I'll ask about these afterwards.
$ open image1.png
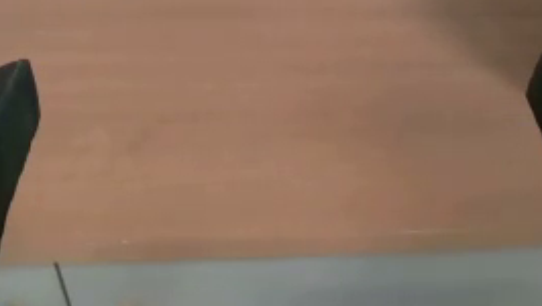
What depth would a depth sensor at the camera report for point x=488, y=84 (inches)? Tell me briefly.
Roughly 20.5 inches.
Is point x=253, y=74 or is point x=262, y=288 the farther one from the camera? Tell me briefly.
Point x=253, y=74, I'd say.
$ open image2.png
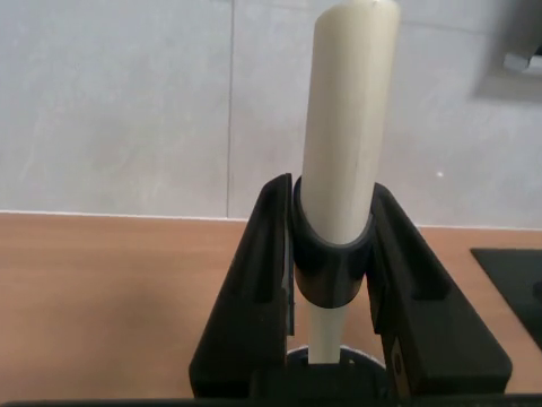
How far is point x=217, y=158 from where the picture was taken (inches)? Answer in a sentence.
The depth is 27.0 inches.
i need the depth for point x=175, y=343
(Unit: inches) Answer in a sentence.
It's 19.8 inches away.
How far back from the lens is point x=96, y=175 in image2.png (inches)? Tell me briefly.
Approximately 27.4 inches.
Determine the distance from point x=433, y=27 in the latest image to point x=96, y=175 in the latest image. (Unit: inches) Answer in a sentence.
I'd say 25.0 inches.
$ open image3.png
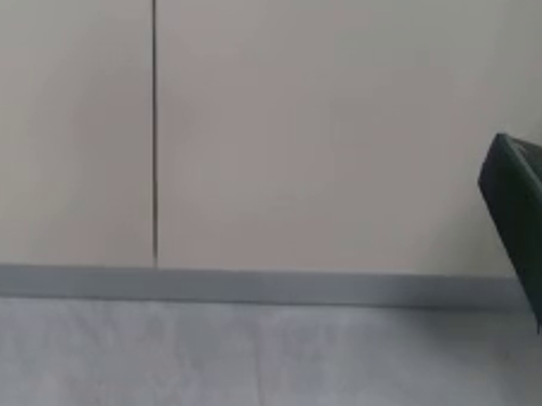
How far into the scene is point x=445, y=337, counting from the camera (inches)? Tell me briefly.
Looks like 39.6 inches.
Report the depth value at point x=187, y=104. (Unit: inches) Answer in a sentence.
I'd estimate 29.3 inches.
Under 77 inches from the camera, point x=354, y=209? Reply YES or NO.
YES.
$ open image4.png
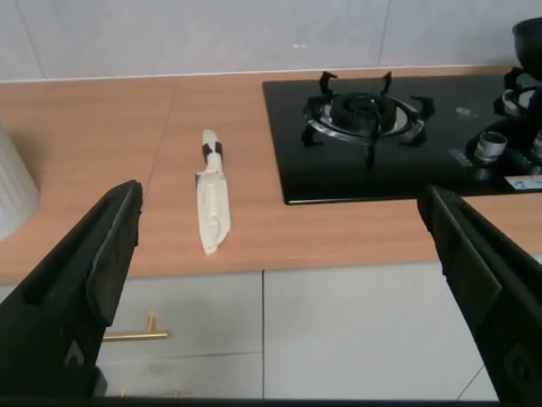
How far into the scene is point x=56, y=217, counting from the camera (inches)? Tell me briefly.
Somewhere near 17.9 inches.
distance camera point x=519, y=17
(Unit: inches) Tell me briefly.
Depth: 33.9 inches.
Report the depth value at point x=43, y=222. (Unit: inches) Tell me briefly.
17.7 inches, roughly.
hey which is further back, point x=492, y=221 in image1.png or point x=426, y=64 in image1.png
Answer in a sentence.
Point x=426, y=64 in image1.png is farther.
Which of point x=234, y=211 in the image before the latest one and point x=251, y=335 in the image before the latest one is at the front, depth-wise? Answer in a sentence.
That would be point x=234, y=211 in the image before the latest one.
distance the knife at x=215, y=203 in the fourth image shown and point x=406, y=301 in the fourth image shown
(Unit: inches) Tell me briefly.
Looks like 12.1 inches.
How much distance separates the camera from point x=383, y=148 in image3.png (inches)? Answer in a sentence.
That's 31.8 inches.
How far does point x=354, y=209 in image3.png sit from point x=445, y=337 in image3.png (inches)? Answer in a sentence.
They're about 9.8 inches apart.
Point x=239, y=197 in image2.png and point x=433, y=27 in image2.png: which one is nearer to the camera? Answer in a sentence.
I'd say point x=433, y=27 in image2.png.
